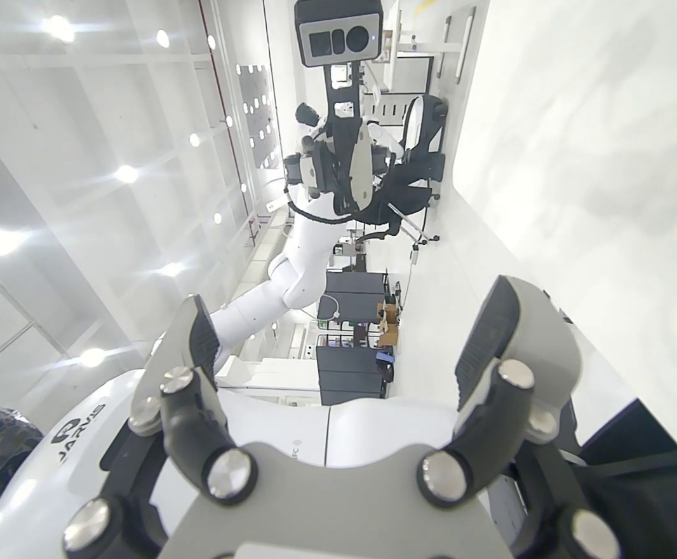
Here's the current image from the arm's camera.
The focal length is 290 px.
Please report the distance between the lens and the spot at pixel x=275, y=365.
Depth: 236.5 in.
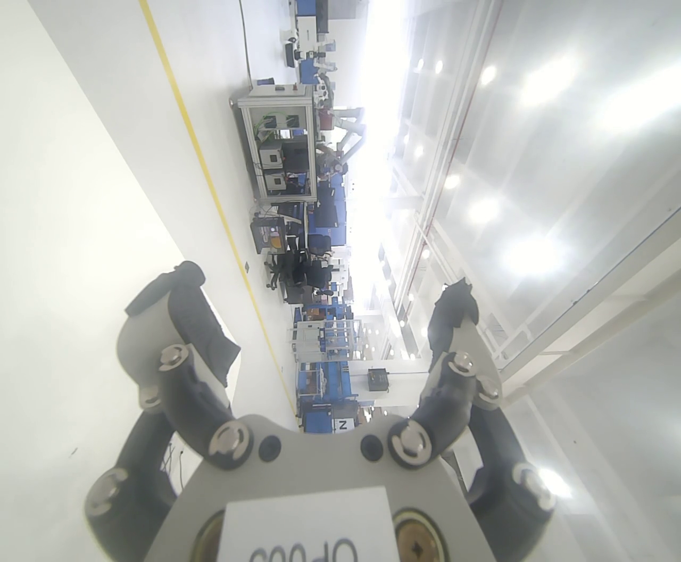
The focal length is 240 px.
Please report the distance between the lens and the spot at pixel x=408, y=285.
Depth: 296.1 in.
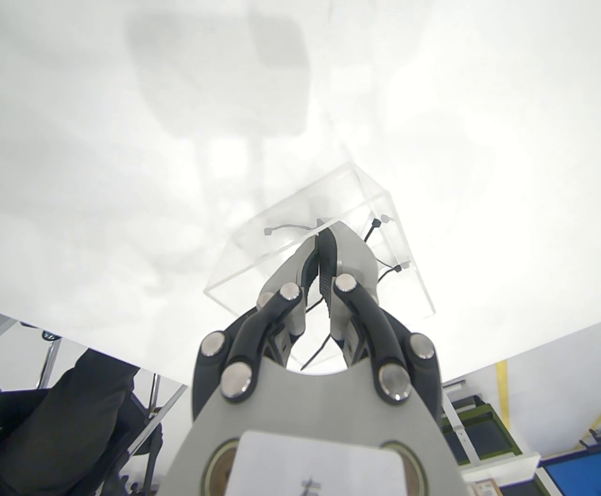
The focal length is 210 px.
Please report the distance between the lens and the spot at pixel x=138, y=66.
Depth: 3.3 in.
